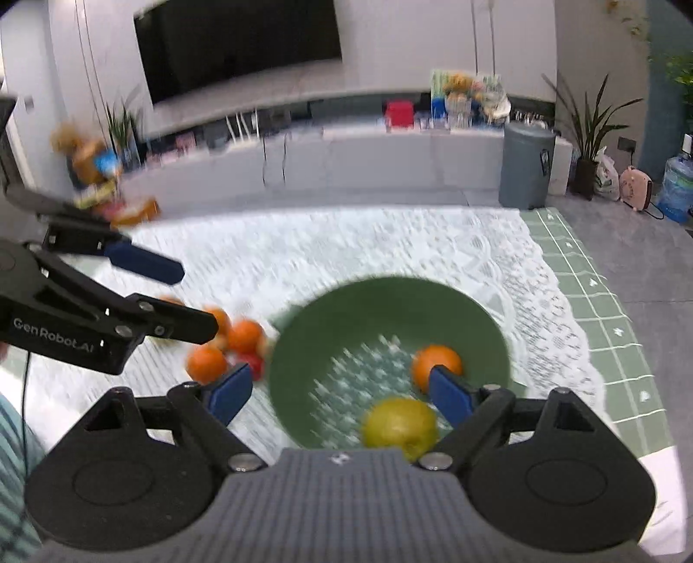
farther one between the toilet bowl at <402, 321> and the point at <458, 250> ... not in this picture
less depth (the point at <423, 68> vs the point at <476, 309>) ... the point at <476, 309>
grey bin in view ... yes
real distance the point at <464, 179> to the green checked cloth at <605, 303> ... 133.8 cm
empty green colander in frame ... no
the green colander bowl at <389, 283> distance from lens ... 31.7 cm
